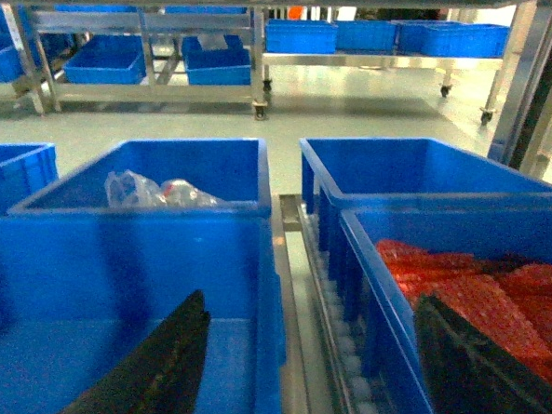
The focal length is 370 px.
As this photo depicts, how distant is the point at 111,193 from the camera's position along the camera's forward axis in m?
0.731

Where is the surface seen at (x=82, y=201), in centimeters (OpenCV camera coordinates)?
(-34.5, -1.0, 66.7)

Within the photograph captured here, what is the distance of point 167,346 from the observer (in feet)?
0.250

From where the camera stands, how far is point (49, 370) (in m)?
0.450

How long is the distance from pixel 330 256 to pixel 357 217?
4.46 inches

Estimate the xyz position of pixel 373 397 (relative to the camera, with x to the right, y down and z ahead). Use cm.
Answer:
(11.4, 22.3, 42.5)

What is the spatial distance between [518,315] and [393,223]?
0.591 feet

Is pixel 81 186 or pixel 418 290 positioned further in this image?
pixel 81 186

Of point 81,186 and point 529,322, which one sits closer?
point 529,322

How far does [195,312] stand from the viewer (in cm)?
8.9

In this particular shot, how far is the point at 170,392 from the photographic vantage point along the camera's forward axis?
0.235 ft

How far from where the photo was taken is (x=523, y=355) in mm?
352

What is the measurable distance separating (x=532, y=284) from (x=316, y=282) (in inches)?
12.01

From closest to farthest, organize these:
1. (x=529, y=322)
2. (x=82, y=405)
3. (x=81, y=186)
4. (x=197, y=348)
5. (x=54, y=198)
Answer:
(x=82, y=405) < (x=197, y=348) < (x=529, y=322) < (x=54, y=198) < (x=81, y=186)

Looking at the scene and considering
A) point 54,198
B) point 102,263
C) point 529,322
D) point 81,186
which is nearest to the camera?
point 529,322

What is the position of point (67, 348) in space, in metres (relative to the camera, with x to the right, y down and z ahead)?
(-0.272, 0.185, 0.481)

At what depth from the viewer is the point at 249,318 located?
0.525m

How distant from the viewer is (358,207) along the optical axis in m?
0.508

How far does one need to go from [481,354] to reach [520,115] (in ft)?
2.729

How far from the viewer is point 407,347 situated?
28.0cm

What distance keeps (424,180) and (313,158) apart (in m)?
0.400

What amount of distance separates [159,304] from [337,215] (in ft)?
0.923

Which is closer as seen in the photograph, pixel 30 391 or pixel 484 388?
pixel 484 388
